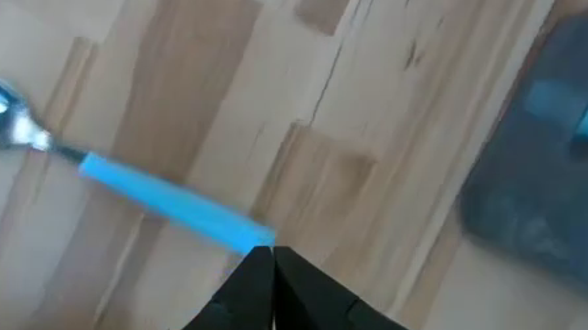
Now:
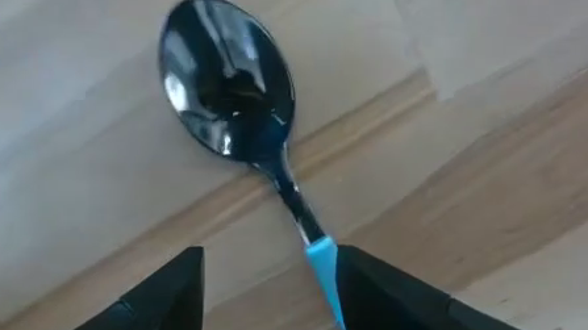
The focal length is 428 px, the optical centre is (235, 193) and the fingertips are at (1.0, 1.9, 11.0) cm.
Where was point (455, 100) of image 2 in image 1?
[110, 35]
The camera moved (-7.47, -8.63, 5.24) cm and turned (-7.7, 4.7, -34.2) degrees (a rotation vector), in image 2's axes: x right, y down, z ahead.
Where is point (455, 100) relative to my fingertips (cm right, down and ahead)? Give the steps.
Same point in image 1: (110, 35)
Lens distortion: small
With the camera's turn undone = (110, 35) rotated by (7.7, -4.7, 34.2) degrees = (202, -94)
Disparity in x = 202 - 455 = -253 px
Pixels from centre = 202 - 235 = -33 px
Depth = (focal length * move right - pixels from centre * move ahead) / disparity = (428 * (-7.47) - (-33) * 5.24) / (-253) = (-3197.16 - (-172.92)) / (-253) = -3024.24 / (-253) = 12.0 cm
Right of the camera = (x - centre x) * depth / focal length = (455 - 235) * 12.0 / 428 = 6.2 cm
Down from the camera = (y - centre y) * depth / focal length = (100 - 193) * 12.0 / 428 = -2.6 cm
From the fingertips = (right, down, depth) - fingertips = (6.2, -2.6, 12.0) - (1.0, 1.9, 11.0) = (5.2, -4.5, 1.0) cm
Is that point where the fingertips would close? no
